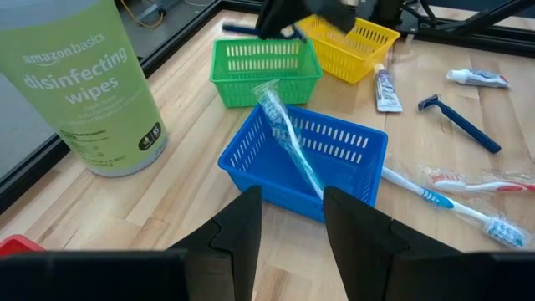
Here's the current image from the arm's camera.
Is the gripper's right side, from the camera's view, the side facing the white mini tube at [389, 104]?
Yes.
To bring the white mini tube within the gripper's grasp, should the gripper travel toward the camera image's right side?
Yes.
